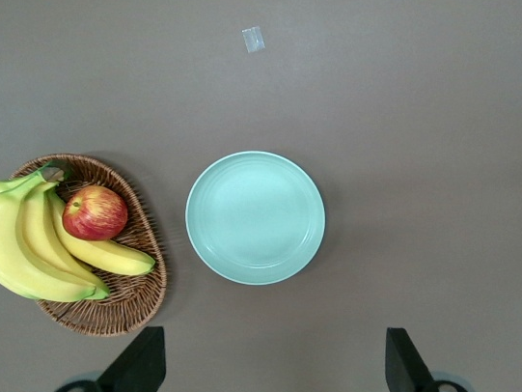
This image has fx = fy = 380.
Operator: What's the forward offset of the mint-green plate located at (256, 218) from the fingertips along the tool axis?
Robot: approximately 0.388 metres
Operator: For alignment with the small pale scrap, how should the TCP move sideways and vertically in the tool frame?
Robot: 0.052 metres to the left and 0.240 metres up
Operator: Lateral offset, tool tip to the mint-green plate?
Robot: 0.055 metres to the left
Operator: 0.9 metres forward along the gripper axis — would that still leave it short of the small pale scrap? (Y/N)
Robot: N
